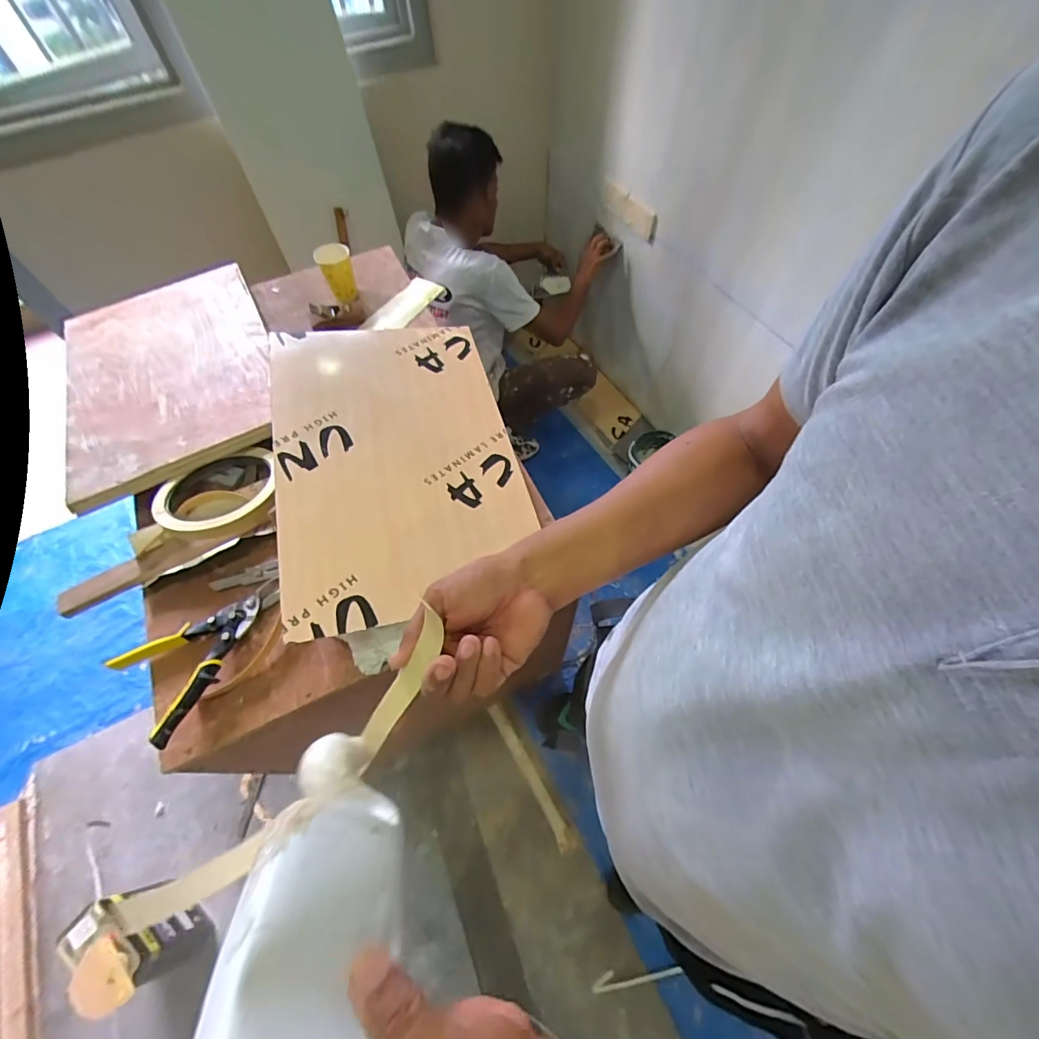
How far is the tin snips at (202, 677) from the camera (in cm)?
63.3
